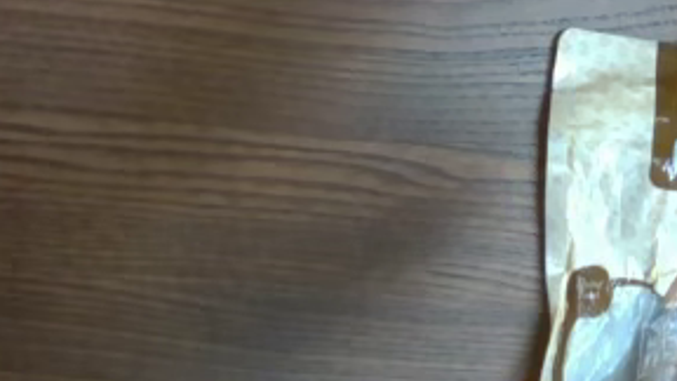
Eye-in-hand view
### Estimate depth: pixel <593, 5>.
approximately 31.7 cm

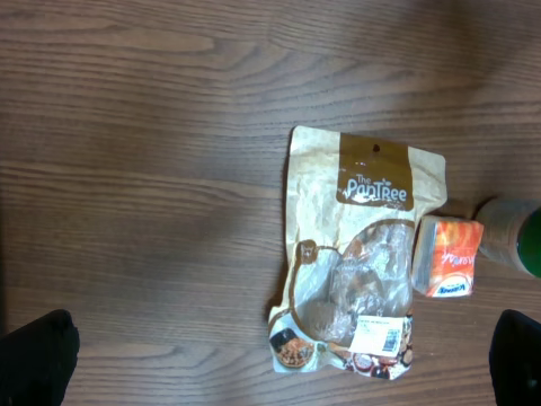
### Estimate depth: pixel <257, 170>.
approximately 33.5 cm

